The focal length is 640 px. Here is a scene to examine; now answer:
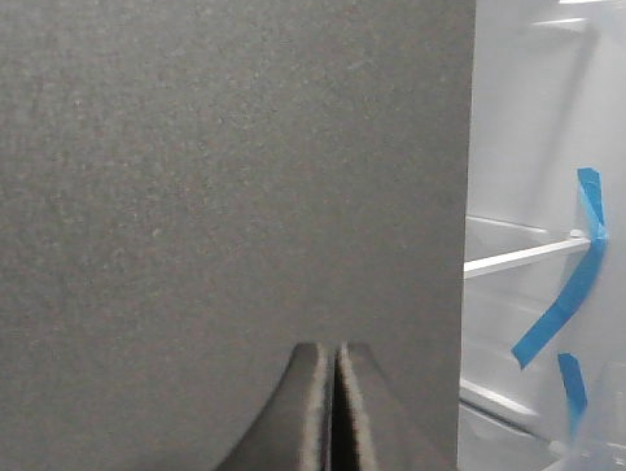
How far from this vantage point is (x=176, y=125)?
0.623 ft

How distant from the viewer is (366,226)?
0.793 feet

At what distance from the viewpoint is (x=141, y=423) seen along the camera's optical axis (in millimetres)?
201

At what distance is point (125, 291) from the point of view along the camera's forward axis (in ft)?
0.62

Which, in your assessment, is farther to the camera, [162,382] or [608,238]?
[608,238]

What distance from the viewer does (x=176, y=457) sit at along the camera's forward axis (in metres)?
0.21

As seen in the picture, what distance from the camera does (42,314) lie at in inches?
6.92

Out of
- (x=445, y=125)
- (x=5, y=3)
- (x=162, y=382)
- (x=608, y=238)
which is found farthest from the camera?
(x=608, y=238)

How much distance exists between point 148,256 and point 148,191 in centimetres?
1.9

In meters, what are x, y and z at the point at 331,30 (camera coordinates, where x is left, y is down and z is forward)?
(-0.006, -0.070, 0.216)

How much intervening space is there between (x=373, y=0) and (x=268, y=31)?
0.152 ft

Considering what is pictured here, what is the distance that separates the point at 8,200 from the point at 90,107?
3.2cm

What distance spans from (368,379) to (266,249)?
0.12 meters

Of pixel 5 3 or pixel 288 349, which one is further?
pixel 288 349

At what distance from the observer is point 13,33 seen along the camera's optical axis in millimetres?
159

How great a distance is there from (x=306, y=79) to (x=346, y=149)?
0.03m

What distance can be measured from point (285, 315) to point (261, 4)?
0.10 m

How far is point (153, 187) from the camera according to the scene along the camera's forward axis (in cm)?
18.9

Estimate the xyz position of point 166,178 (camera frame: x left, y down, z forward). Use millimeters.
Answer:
(43, -17, 191)

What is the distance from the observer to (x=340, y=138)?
22.6 cm

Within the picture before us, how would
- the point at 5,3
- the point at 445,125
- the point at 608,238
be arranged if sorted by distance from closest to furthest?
the point at 5,3 → the point at 445,125 → the point at 608,238

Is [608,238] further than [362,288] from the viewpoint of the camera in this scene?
Yes

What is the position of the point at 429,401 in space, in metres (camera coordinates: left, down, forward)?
(-0.053, 0.075, 0.291)
